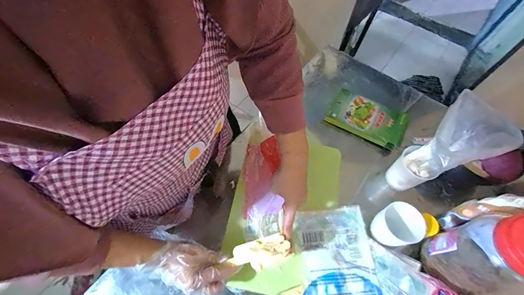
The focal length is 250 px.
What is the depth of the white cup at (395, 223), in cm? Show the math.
Edge pixels: (370, 225), (426, 225)
Physical size ≈ 11.4 cm
Size in pixels = 426 - 370 = 56 px
Distance = focal length · physical size / size in pixels = 250 · 11.4 / 56 = 50.9 cm
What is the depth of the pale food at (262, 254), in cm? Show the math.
Edge pixels: (225, 262), (289, 241)
Physical size ≈ 11.5 cm
Size in pixels = √((289 - 225)² + (262 - 241)²) = 67 px
Distance = focal length · physical size / size in pixels = 250 · 11.5 / 67 = 42.9 cm
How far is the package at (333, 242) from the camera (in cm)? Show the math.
Edge pixels: (293, 238), (368, 238)
Physical size ≈ 15.5 cm
Size in pixels = 368 - 293 = 75 px
Distance = focal length · physical size / size in pixels = 250 · 15.5 / 75 = 51.7 cm
